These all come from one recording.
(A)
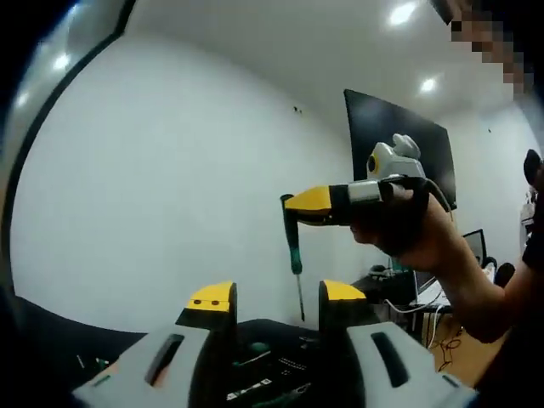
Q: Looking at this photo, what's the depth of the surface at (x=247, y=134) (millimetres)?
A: 984 millimeters
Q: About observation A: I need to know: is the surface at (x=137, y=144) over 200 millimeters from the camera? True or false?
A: true
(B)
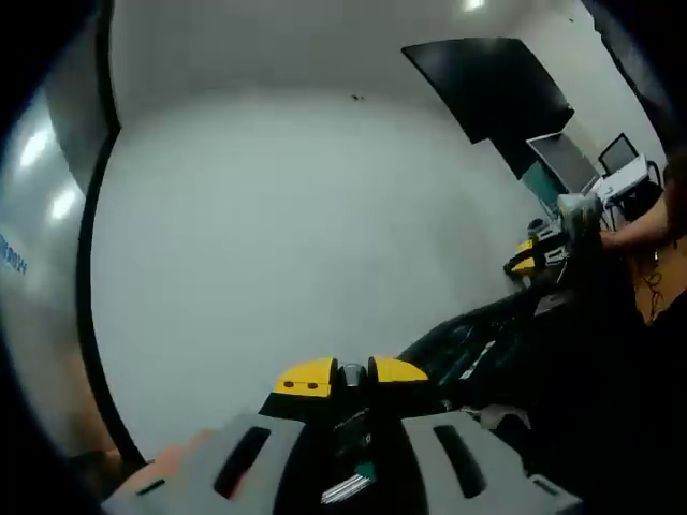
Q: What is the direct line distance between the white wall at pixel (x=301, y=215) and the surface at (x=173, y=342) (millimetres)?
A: 633 millimeters
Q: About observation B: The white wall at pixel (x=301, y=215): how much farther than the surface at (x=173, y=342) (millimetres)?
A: 361 millimeters
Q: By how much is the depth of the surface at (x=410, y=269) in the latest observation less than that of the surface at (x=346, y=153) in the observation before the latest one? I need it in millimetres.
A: 1039 millimeters
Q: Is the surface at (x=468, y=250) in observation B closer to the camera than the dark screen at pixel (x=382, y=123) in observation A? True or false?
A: false
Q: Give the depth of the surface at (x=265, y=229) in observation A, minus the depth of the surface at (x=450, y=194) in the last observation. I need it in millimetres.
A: -436 millimeters
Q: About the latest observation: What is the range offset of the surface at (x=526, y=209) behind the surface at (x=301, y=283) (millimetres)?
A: 878 millimeters
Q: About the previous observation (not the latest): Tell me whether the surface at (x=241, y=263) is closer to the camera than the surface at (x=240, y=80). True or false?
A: true
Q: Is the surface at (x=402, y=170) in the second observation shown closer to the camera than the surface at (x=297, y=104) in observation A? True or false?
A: true
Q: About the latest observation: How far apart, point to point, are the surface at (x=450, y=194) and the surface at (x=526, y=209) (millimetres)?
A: 1033 millimeters
